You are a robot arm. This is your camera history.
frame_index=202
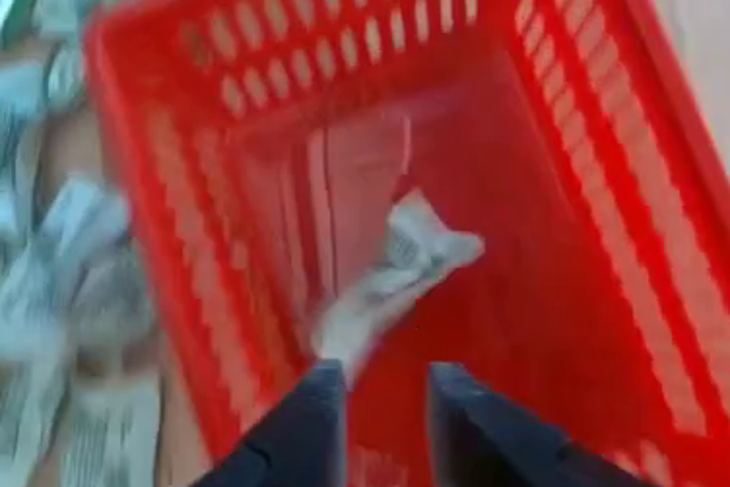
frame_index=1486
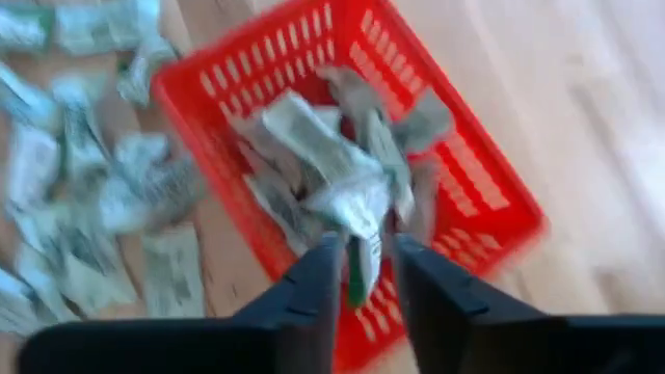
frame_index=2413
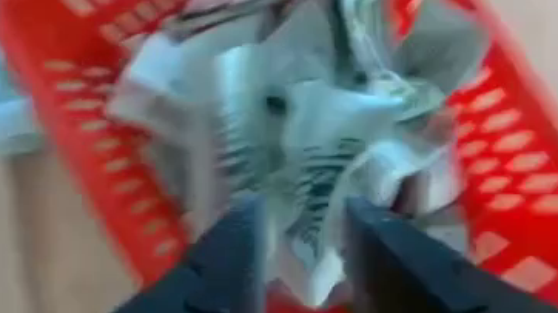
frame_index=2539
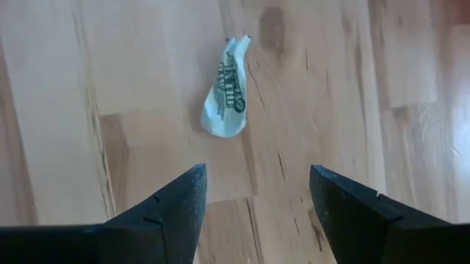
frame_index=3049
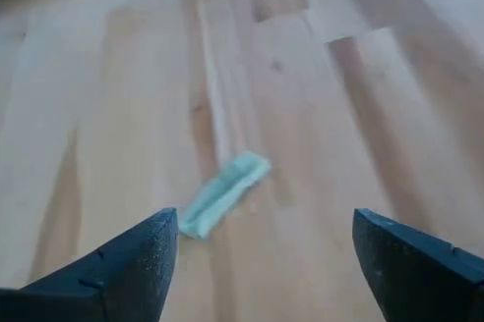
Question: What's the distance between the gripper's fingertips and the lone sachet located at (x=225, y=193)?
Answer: The gap is 3.4 in.

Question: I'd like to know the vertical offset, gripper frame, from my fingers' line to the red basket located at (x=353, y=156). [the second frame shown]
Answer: I'd say 0.6 in up.

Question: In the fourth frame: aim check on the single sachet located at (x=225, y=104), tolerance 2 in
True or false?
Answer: true

